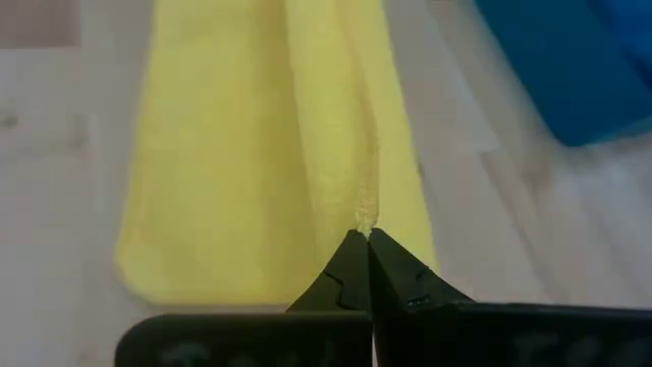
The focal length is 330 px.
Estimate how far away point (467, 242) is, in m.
0.203
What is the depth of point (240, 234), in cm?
17.5
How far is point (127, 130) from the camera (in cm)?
18.5
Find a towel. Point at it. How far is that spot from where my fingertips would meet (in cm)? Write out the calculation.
Where the fingertips would meet: pixel (354, 241), depth ≈ 10.9 cm
Towel: pixel (266, 162), depth ≈ 19.4 cm
Ahead = object depth - fingertip depth = 19.4 - 10.9 = 8.5 cm
Right of the fingertips ≈ -4.3 cm
Down from the fingertips ≈ -3.1 cm
Distance = √(ahead² + right² + down²) = √(8.5² + (-4.3)² + (-3.1)²) = 10.0 cm
